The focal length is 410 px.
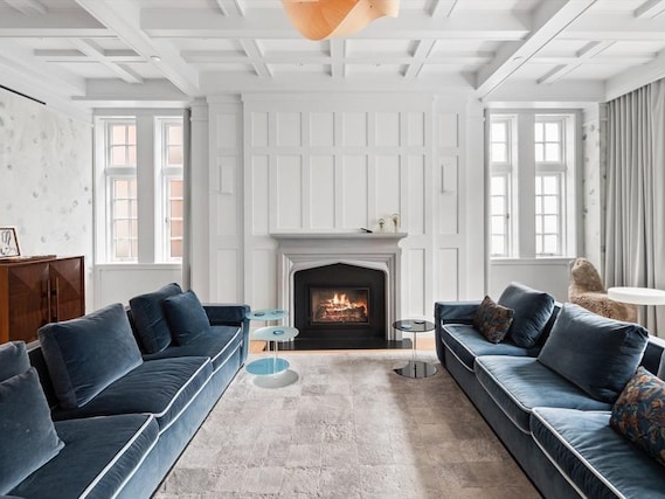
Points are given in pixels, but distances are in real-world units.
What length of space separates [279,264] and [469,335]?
2.41 meters

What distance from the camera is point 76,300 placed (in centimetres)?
460

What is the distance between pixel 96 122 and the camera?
564 centimetres

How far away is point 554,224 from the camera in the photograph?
18.5ft

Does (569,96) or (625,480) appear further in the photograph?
(569,96)

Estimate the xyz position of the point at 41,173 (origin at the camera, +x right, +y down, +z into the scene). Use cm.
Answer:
(-324, -85, 473)

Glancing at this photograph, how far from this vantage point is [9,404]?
62.9 inches

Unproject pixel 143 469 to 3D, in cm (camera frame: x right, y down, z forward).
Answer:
(-84, 98, 187)

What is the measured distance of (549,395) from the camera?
2140 mm

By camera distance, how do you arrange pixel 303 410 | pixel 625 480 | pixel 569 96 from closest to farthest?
pixel 625 480
pixel 303 410
pixel 569 96

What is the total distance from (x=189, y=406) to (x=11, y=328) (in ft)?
7.63

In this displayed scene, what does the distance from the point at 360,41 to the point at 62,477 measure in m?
4.01

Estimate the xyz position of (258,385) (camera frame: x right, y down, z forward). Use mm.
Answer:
(-606, 1123, 3446)

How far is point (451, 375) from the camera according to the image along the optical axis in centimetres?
352

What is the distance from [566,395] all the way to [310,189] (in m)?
3.58

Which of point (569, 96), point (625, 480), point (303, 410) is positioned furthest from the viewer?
point (569, 96)

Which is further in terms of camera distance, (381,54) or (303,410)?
(381,54)

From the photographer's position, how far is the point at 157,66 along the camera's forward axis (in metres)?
4.13

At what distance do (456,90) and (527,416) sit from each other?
4.06 m

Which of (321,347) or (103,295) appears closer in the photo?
(321,347)

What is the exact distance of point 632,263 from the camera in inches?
182

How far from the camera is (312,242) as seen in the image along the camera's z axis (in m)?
4.89

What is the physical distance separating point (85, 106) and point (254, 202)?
8.47 ft
